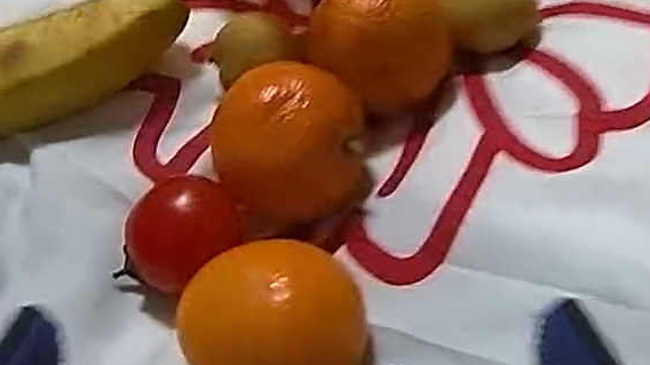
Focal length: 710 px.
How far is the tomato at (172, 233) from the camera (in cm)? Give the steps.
Actual size ≈ 3.2 cm
Opposite edges: (125, 271), (226, 191)
Apparent size = √((226 - 125)² + (271 - 191)²) = 129 px
Depth = focal length × actual size / apparent size = 710 × 3.2 / 129 = 17.6 cm
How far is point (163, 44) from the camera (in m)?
0.203
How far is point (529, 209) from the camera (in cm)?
14.9
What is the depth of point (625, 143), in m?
0.153
